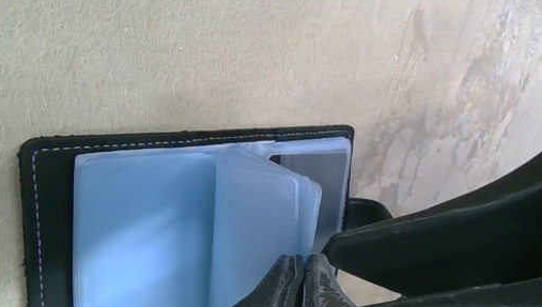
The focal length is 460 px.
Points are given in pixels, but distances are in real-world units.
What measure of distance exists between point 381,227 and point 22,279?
0.404ft

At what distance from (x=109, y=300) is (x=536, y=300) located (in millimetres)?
140

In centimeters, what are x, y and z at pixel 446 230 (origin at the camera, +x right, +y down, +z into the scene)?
(6.8, 3.0, 16.9)

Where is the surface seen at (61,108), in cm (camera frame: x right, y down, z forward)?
(-6.2, -1.3, 14.8)

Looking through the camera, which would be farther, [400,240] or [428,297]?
[400,240]

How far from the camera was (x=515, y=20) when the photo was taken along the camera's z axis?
1.232 feet

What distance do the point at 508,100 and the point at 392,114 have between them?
0.633 feet

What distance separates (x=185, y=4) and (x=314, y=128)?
0.09 m

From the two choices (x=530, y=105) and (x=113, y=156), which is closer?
(x=113, y=156)

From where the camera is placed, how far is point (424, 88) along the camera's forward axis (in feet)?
0.96

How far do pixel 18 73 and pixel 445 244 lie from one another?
0.15 m

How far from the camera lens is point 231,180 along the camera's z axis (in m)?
0.17

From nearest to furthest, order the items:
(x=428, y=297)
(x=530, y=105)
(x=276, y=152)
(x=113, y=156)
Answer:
1. (x=428, y=297)
2. (x=113, y=156)
3. (x=276, y=152)
4. (x=530, y=105)

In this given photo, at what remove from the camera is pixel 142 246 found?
0.557 ft

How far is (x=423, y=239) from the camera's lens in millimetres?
172

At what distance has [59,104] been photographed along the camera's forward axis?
14.8cm

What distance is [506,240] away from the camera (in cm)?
16.8

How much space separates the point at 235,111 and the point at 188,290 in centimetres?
7.4

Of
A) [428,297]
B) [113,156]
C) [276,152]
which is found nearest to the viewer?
[428,297]

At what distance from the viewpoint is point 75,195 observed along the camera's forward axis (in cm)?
15.2

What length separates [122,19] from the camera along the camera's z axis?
0.16m

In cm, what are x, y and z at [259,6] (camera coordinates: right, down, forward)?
(-0.4, -5.8, 19.1)

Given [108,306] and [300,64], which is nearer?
[108,306]
